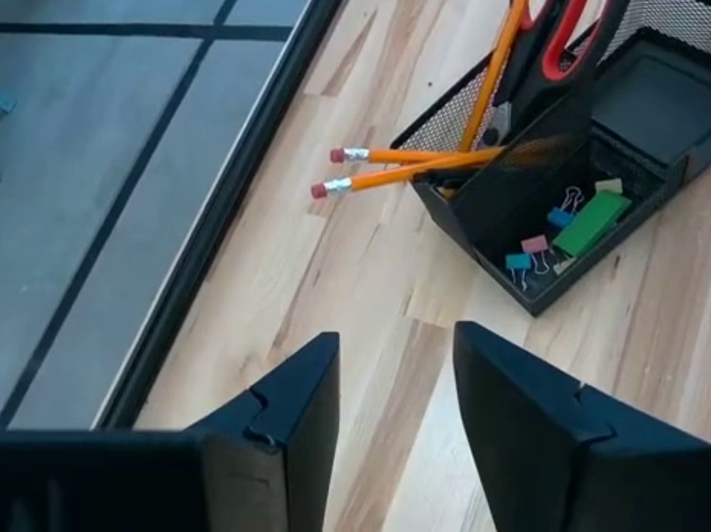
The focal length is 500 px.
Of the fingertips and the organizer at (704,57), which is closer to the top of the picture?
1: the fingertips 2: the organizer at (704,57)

2

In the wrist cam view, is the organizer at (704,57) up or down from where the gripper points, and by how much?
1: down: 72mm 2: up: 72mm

2

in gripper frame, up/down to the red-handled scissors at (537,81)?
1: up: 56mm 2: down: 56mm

1

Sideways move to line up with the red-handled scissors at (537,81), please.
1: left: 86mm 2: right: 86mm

2

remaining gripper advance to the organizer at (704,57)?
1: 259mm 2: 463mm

1

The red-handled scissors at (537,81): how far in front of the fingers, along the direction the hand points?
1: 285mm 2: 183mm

2

